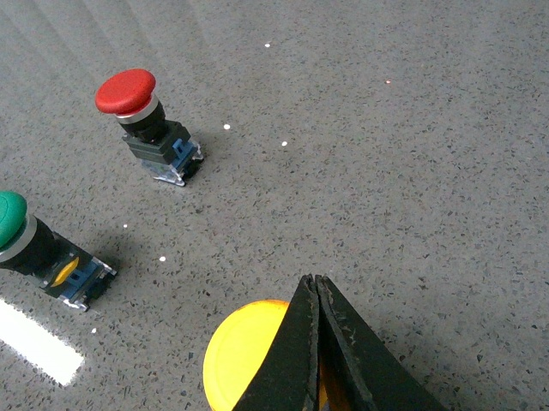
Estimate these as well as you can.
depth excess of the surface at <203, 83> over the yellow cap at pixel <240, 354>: 21 cm
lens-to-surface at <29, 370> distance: 19 cm
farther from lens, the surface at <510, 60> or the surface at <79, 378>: the surface at <510, 60>
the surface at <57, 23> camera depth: 47 cm
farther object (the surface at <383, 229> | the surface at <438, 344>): the surface at <383, 229>
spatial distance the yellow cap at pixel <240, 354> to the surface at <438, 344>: 10 cm
